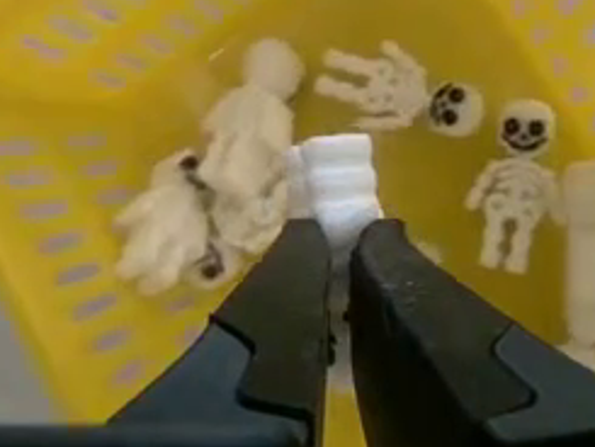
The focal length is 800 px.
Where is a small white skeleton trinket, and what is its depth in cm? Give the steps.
Pixel: (511, 195)
Edge pixels: (512, 103), (512, 273)
Span in pixels = 273 − 103 = 170 px
Actual span ≈ 3.4 cm
Depth = focal length × actual span / span in pixels = 800 × 3.4 / 170 = 16.0 cm
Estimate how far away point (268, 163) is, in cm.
16.8
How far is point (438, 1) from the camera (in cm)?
17.1
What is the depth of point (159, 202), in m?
0.167
